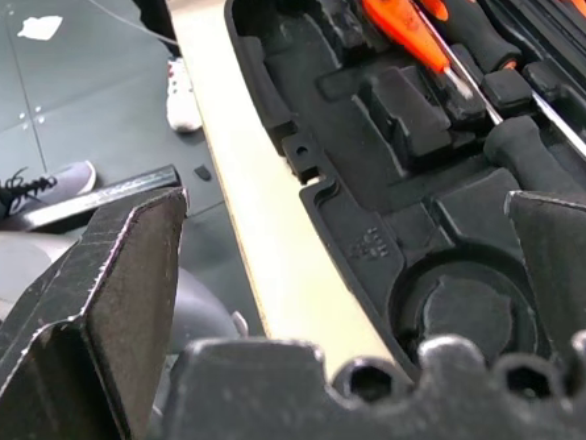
The camera sees point (357, 249) at a depth of 0.198 m.
Seen from the camera, point (569, 40) lies at a depth of 0.230 m.
Going straight from point (357, 249) to point (437, 62) covers 0.097 m.
Looking through the camera, point (303, 160) is about 0.213 m away.
Point (437, 62) appears at a camera distance of 0.230 m.
Point (30, 177) sits 1.165 m from the camera.
